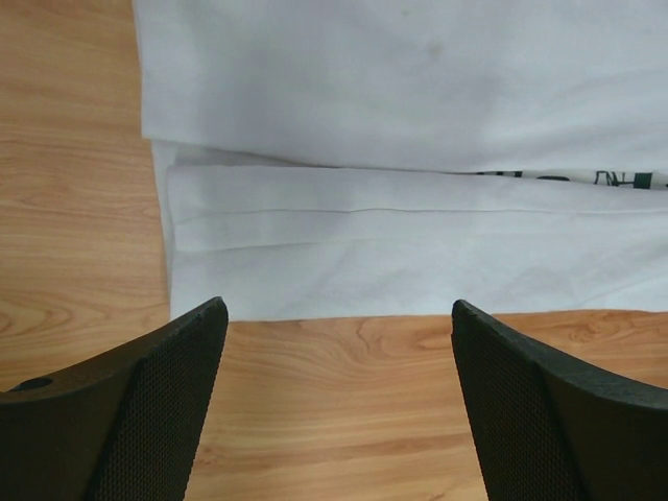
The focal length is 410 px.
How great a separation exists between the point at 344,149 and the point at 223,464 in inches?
8.88

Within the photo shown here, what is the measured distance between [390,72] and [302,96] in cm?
4.8

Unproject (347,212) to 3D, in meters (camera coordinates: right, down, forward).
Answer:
(0.003, -0.023, 0.230)

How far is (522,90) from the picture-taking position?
8.96 inches

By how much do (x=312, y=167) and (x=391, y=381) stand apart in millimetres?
160

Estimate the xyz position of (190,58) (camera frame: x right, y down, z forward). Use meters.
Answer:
(-0.069, -0.089, 0.184)

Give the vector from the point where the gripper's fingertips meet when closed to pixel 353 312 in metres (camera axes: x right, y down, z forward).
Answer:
(0.009, 0.016, 0.101)

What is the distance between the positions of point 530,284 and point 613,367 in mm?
127

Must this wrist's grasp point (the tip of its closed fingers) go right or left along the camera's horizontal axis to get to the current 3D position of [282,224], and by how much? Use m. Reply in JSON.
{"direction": "left", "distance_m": 0.030}

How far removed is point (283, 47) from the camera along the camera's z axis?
0.638 feet

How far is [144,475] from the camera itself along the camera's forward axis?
0.087 m

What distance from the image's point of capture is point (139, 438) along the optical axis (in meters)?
0.084

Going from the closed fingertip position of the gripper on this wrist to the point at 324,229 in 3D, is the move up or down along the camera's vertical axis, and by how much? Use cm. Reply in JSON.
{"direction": "up", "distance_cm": 3.4}

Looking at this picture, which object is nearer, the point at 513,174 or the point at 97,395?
the point at 97,395

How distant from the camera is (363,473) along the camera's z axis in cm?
30.9

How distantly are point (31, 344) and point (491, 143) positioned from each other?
28.2cm

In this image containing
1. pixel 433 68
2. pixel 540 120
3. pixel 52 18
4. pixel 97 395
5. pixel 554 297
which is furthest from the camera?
pixel 554 297

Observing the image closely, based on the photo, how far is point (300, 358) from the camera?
0.262 metres

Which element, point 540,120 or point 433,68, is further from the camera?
point 540,120

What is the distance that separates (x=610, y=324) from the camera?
0.312 m

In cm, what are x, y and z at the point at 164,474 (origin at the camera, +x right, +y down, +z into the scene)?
(-4.2, 5.3, 9.6)

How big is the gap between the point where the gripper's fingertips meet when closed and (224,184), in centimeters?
9.1

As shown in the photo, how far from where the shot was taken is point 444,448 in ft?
1.046

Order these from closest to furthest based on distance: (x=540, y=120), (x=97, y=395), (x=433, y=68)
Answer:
(x=97, y=395), (x=433, y=68), (x=540, y=120)

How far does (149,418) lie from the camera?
0.089 m

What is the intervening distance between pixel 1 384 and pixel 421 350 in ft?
0.824
